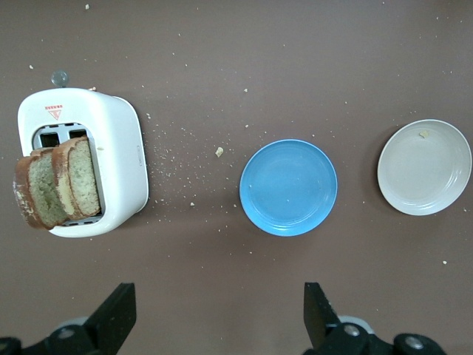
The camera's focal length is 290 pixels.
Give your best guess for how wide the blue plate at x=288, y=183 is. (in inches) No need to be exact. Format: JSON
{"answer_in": 8}

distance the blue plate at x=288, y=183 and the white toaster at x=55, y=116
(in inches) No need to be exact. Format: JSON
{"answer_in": 17}

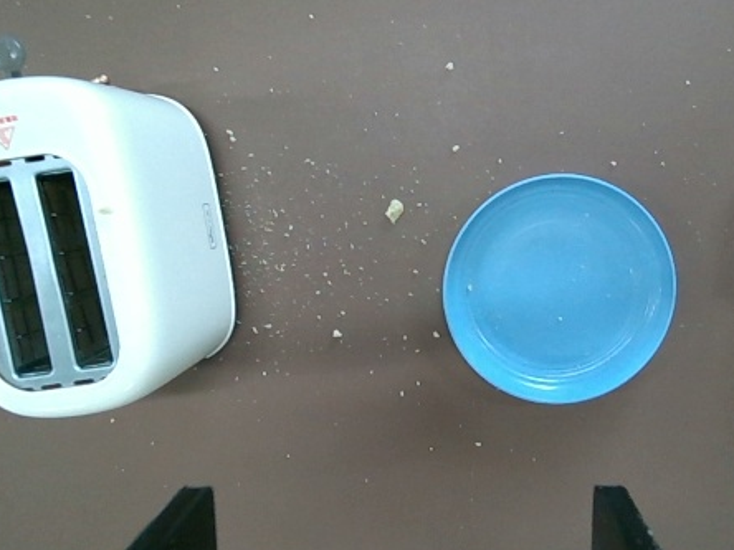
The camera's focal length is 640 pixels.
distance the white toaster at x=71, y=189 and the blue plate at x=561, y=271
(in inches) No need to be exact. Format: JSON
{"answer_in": 15}

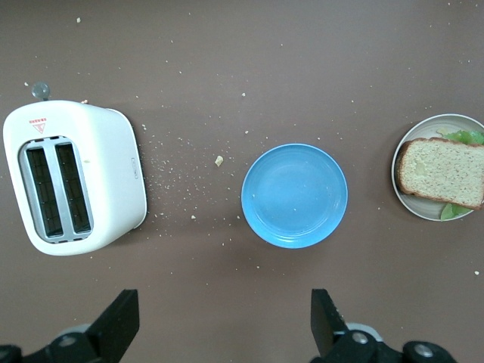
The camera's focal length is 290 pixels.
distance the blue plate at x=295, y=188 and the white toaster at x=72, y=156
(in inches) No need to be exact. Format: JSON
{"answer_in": 15}

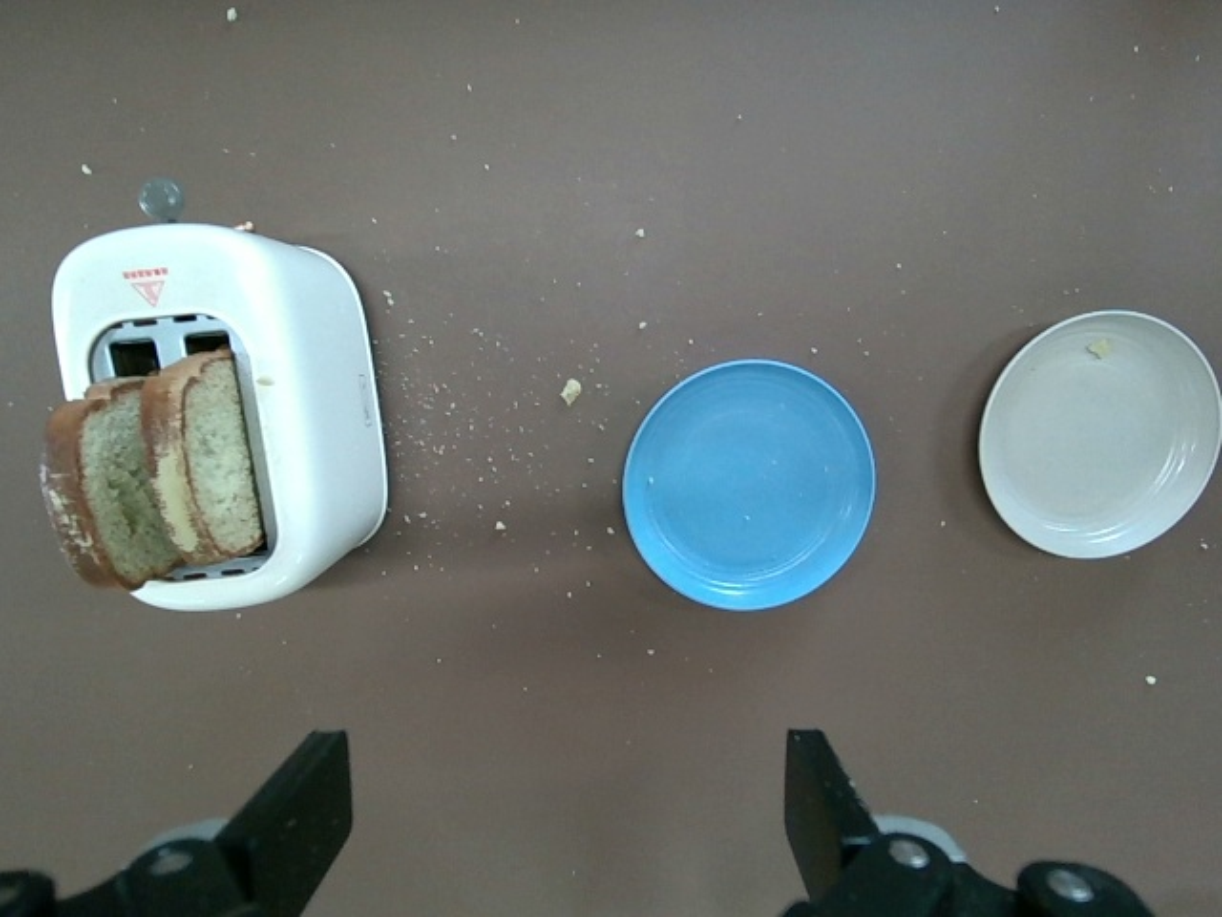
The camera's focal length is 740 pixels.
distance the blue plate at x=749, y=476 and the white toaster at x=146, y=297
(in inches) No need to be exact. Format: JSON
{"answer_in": 17}

